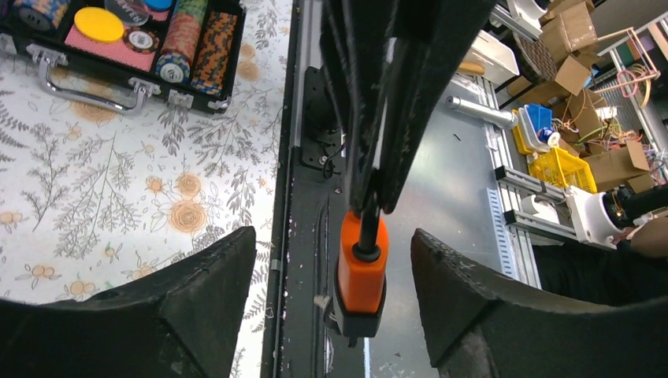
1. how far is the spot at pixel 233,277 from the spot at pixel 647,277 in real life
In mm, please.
1046
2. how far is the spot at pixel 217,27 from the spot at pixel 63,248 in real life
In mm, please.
351
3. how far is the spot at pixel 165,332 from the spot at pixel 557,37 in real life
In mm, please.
3450
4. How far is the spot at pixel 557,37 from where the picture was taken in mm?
2703
